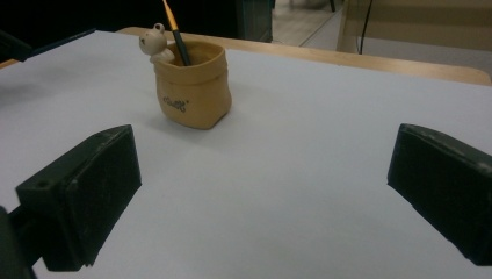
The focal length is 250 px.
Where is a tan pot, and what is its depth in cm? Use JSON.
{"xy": [194, 93], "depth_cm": 25.6}
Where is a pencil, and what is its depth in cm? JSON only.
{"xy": [180, 43], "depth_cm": 28.1}
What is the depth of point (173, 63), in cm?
28.7
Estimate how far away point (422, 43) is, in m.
1.281
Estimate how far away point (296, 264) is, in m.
0.168
